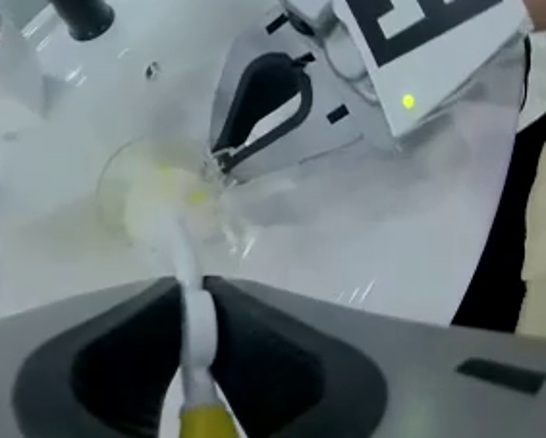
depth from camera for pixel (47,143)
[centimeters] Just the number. 16.8
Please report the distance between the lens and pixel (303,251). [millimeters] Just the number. 184
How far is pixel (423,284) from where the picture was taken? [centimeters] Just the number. 18.1
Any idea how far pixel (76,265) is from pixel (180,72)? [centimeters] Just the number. 15.9
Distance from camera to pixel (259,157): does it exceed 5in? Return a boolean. True
